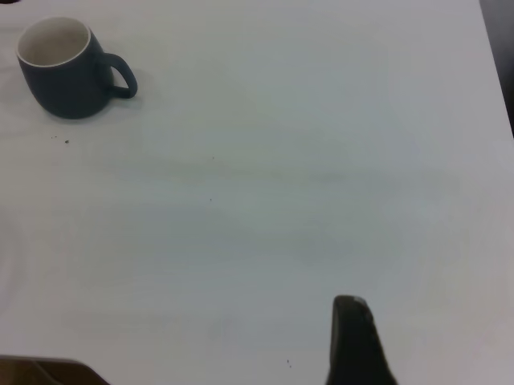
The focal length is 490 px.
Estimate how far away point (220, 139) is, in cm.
57.1
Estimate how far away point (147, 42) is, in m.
0.651
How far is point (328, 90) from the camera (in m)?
0.604
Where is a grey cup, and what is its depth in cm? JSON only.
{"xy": [60, 72], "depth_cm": 52.1}
